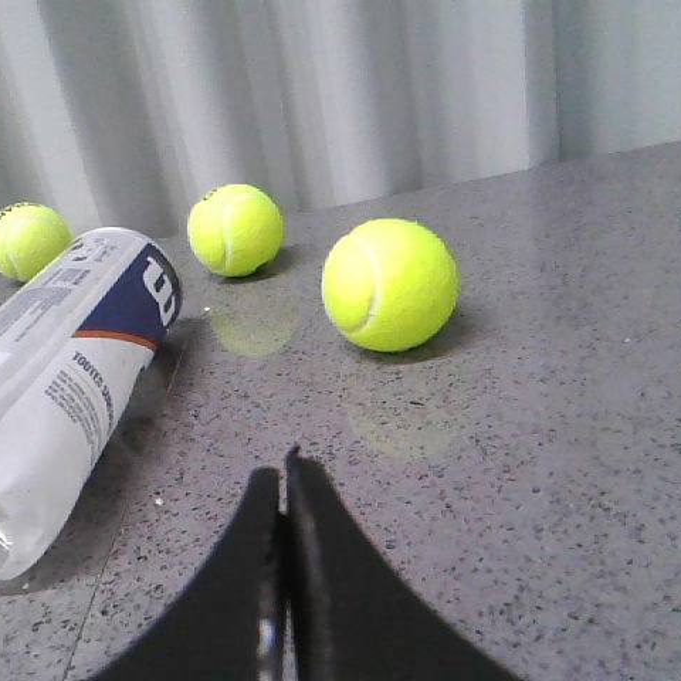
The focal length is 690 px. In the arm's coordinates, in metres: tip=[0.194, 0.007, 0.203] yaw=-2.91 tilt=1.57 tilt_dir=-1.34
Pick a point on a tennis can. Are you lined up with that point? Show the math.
Tennis can: at (24, 389)
Where the gripper would land if lowered vertically: below the image
Gap right in the image ≈ -0.101 m
Gap up in the image ≈ 0.132 m
Image right, in the arm's axes = (cos(yaw), sin(yaw)) = (cos(-2.91), sin(-2.91)) = (-0.973, -0.230)
Image up, in the arm's axes = (-sin(yaw), cos(yaw)) = (0.230, -0.973)
Move = gap right × image right + gap up × image up = -0.101 × (-0.973, -0.230) + 0.132 × (0.230, -0.973) = (0.129, -0.105) m
New position = tip + move = (0.194, 0.007) + (0.129, -0.105) = (0.323, -0.098) m
Distance to move = √(0.129² + (-0.105)²) = 0.166 m
Lined up (within 0.02 m)? 0.166 ≥ 0.02, so no
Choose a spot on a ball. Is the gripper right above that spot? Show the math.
Ball: at (390, 284)
Where the gripper would land if lowered vertically: below the image
Gap right in the image ≈ 0.042 m
Gap up in the image ≈ 0.203 m
Image right, in the arm's axes = (cos(yaw), sin(yaw)) = (cos(-2.91), sin(-2.91)) = (-0.973, -0.230)
Image up, in the arm's axes = (-sin(yaw), cos(yaw)) = (0.230, -0.973)
Move = gap right × image right + gap up × image up = 0.042 × (-0.973, -0.230) + 0.203 × (0.230, -0.973) = (0.006, -0.207) m
New position = tip + move = (0.194, 0.007) + (0.006, -0.207) = (0.200, -0.200) m
Distance to move = √(0.006² + (-0.207)²) = 0.207 m
Lined up (within 0.02 m)? 0.207 ≥ 0.02, so no
